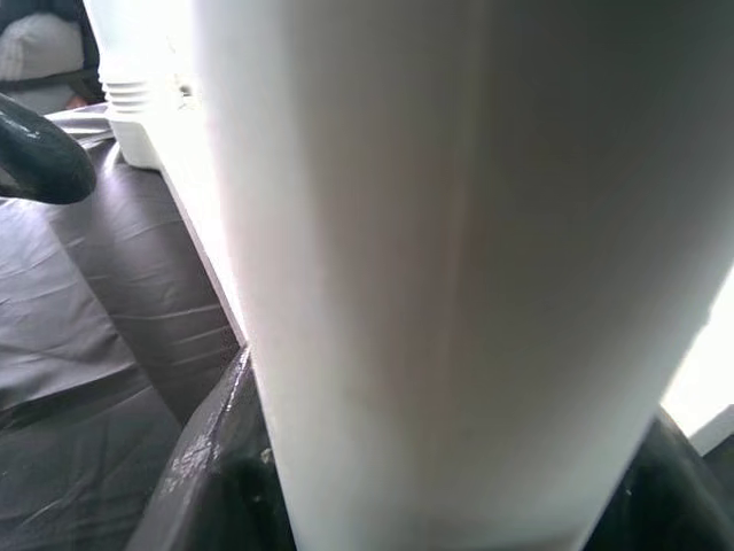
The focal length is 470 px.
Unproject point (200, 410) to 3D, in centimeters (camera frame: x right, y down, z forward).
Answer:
(-2.4, 2.0, 6.7)

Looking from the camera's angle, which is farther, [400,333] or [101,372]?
[101,372]

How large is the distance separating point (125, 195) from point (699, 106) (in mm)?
320

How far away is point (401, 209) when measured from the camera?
46mm

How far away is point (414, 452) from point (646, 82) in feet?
0.155

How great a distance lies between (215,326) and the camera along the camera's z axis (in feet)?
0.669

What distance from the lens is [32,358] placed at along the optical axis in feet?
0.610

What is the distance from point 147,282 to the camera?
22.9 cm

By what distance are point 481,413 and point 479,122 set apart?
0.110 feet

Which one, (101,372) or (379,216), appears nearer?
(379,216)

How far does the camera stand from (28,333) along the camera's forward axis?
0.198m

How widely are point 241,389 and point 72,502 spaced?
0.114m

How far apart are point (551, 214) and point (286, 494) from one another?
0.165 feet

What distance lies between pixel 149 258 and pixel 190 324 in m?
0.062

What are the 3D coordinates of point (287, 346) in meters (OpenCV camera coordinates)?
(-0.010, 0.010, 0.058)

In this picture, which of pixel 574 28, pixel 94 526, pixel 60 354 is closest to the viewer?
pixel 574 28

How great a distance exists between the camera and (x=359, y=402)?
5.7cm

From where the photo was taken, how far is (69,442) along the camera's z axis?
0.512ft

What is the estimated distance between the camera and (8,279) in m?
0.228

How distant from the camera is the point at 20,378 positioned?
0.177 metres

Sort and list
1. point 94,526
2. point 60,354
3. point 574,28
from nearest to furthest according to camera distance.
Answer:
point 574,28
point 94,526
point 60,354

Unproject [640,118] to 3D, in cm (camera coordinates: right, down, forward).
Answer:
(2.5, -1.4, 4.2)
